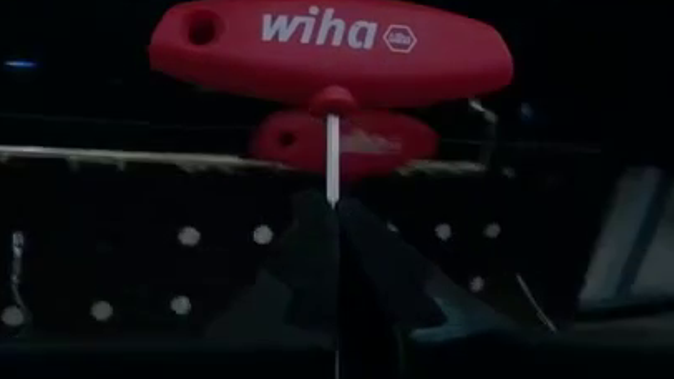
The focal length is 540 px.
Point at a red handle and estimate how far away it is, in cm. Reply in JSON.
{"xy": [273, 47], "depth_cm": 11.2}
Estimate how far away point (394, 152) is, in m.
0.204
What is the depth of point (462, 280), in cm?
27.8
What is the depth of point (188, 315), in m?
0.230
